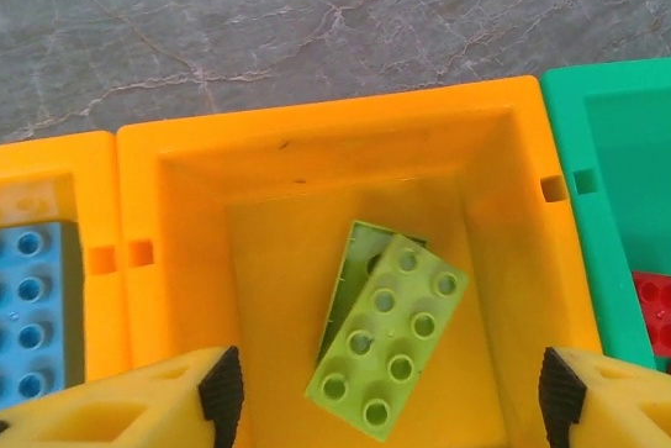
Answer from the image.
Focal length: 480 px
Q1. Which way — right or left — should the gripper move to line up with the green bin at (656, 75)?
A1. right

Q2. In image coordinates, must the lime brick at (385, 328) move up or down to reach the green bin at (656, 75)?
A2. up

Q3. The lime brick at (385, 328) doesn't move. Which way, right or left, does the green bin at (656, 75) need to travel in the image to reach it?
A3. left

